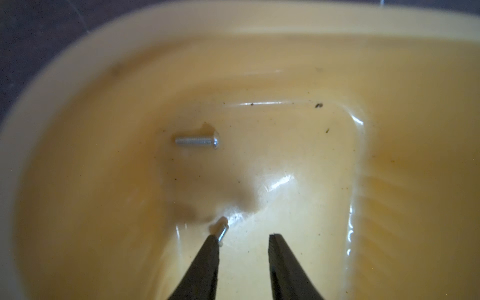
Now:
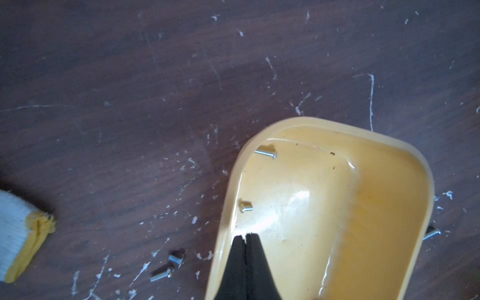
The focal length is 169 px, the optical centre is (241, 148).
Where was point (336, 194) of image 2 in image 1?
[338, 170]
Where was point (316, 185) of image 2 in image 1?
[303, 166]
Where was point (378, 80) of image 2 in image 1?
out of view
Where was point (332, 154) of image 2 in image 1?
[319, 106]
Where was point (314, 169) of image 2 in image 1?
[295, 141]
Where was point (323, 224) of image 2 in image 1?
[325, 218]
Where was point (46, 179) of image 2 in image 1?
out of view
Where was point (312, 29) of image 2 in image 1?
out of view
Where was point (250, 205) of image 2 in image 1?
[202, 227]
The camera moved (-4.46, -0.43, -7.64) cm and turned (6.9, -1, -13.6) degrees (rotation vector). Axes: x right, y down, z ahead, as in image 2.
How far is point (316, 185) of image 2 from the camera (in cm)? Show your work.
Same point in image 1: (303, 166)
Lens distortion: small
Corrected for the turn = (303, 166) rotated by (-6.9, 1, 13.6) degrees = (299, 202)
Disparity in x = 299 − 316 = -17 px
Pixels from centre = 299 − 241 = 58 px
Depth = (focal length × move right − pixels from centre × move ahead) / disparity = (169 × (-4.46) − 58 × (-7.64)) / (-17) = (-753.74 − (-443.12)) / (-17) = -310.62 / (-17) = 18.3 cm
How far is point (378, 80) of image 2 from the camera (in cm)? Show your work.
Same point in image 1: out of view, so can't triangulate
Estimated depth ≈ 18.3 cm
